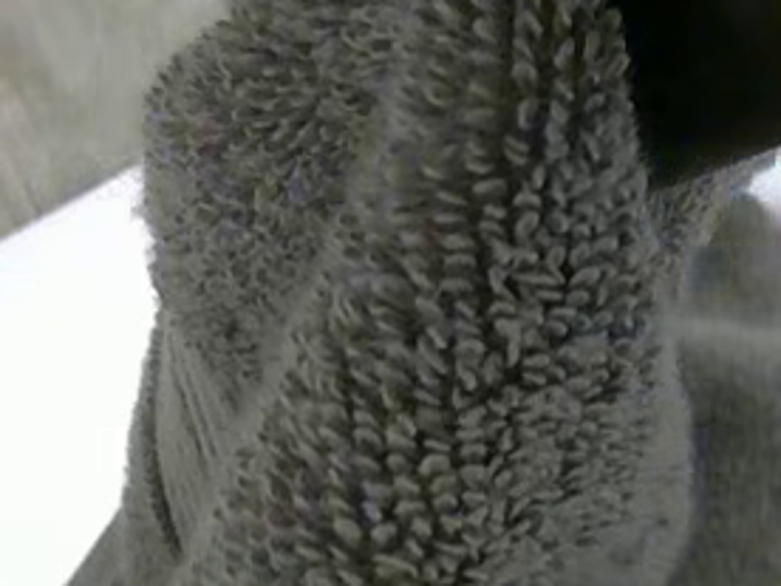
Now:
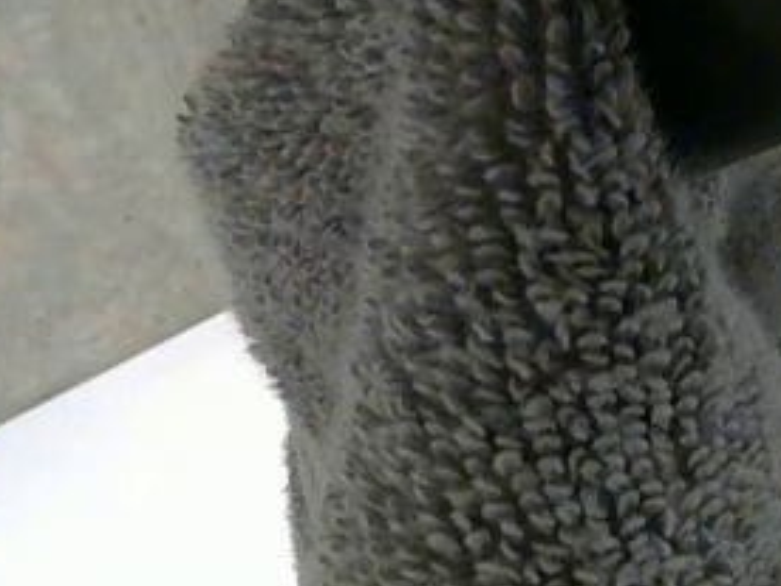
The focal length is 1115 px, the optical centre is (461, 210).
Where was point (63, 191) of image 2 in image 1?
out of view
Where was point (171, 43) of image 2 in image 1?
out of view
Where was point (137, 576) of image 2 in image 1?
out of view
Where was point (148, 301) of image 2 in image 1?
out of view
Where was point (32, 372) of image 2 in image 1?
out of view
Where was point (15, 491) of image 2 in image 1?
out of view
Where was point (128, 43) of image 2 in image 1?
out of view
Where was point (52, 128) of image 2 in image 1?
out of view
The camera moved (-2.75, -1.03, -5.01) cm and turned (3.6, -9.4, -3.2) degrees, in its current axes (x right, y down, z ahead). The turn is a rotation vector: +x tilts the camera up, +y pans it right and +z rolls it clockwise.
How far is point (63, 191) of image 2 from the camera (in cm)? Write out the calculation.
Match in image 1: out of view, so can't triangulate
Estimated depth ~ 71.5 cm
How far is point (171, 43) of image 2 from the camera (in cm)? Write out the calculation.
Match in image 1: out of view, so can't triangulate
Estimated depth ~ 73.6 cm
